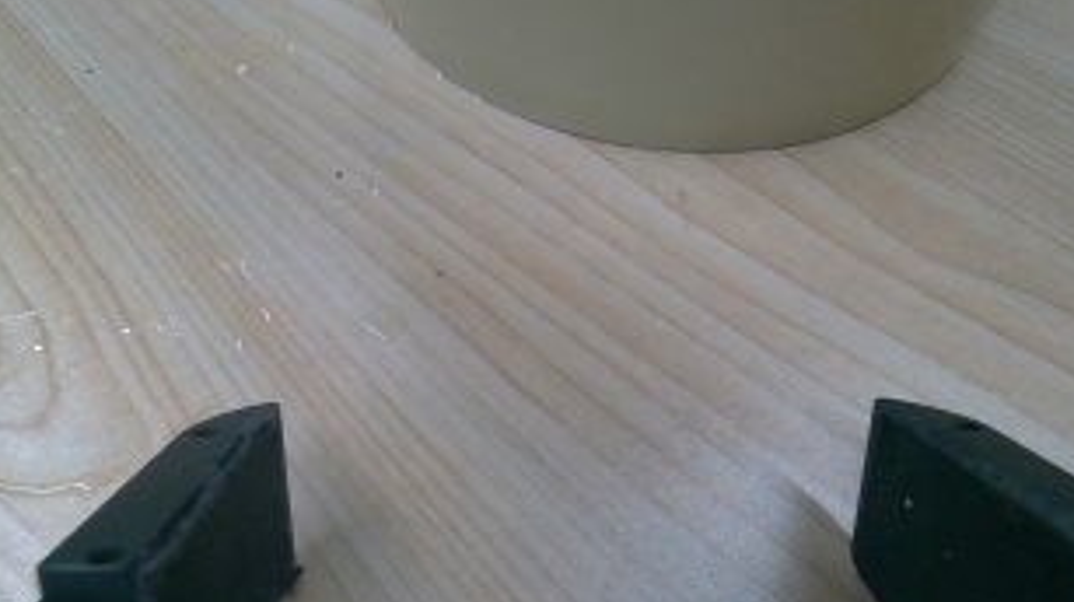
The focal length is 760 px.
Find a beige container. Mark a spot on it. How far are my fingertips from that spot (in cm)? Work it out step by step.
Where the fingertips would meet: at (566, 436), depth ≈ 11.2 cm
Beige container: at (673, 61), depth ≈ 12.3 cm
Ahead = object depth - fingertip depth = 12.3 - 11.2 = 1.1 cm
Right of the fingertips ≈ 1.8 cm
Down from the fingertips ≈ -6.0 cm
Distance = sqrt(ahead^2 + right^2 + down^2) = sqrt(1.1^2 + 1.8^2 + (-6.0)^2) = 6.4 cm
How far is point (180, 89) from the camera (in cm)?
15.0
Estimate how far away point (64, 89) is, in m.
0.150
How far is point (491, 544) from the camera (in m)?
0.104
